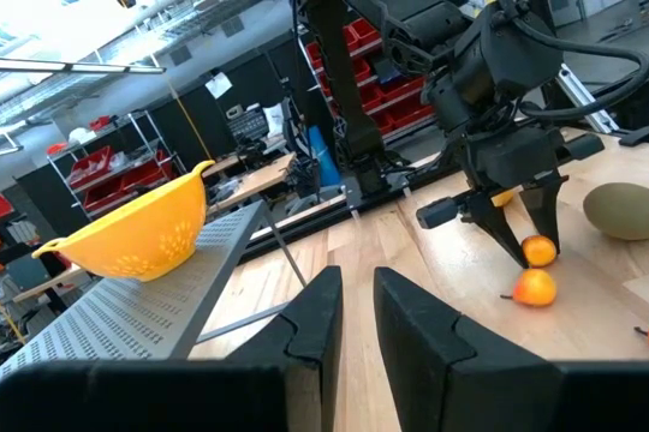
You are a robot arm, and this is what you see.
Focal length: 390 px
Q: Would the yellow colander be cut away before the middle if you cropped the photo bit by bit from its right side?
A: no
Q: From which side should air be blown at the yellow colander to move it away from the photo's middle, right or left?
A: right
